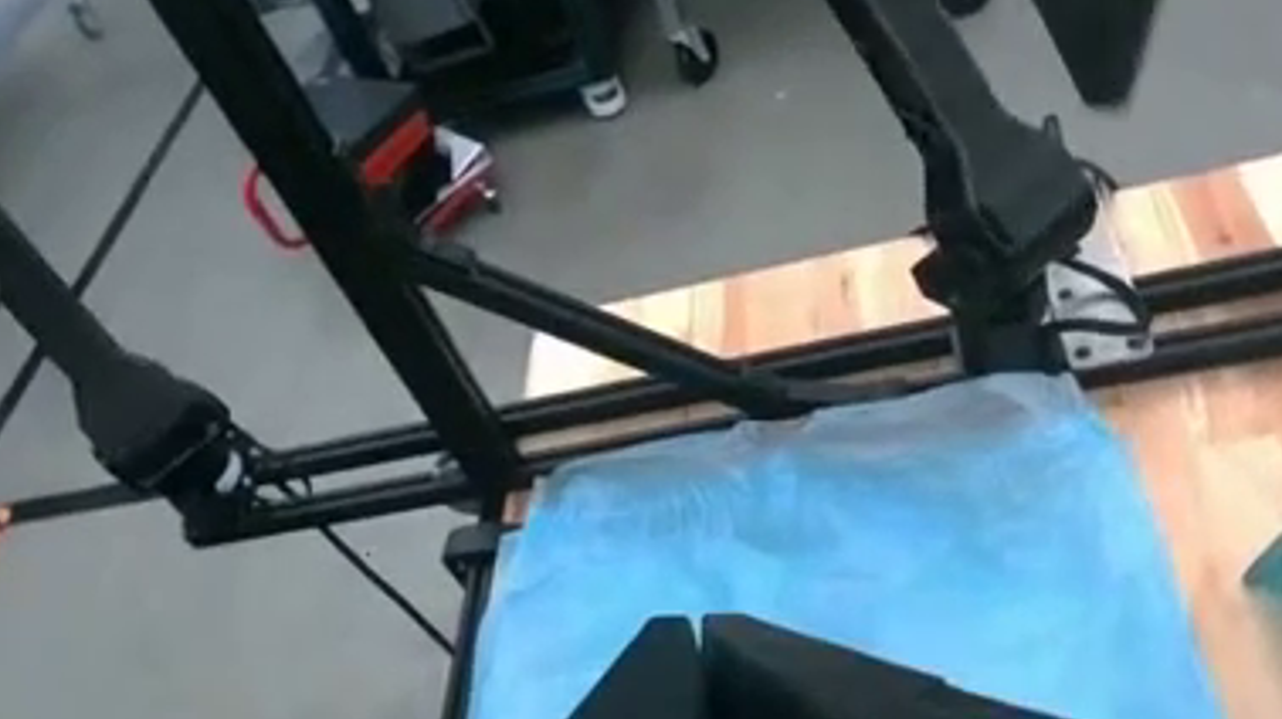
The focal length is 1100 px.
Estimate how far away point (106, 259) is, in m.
3.087
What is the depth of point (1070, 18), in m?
0.374
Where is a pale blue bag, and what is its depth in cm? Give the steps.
Location: (927, 527)
Edges: (494, 600), (1168, 560)
Size in the image = √((1168 - 494)² + (600 - 560)²) = 675 px
Actual size ≈ 40.4 cm
Distance from the camera = focal length × actual size / size in the image = 1100 × 40.4 / 675 = 65.8 cm
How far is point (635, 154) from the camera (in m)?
2.484
